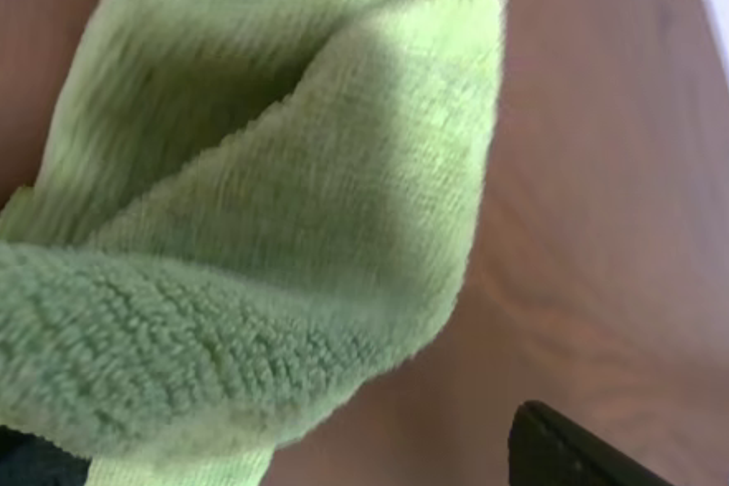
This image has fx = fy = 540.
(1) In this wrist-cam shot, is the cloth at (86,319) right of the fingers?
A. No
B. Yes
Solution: A.
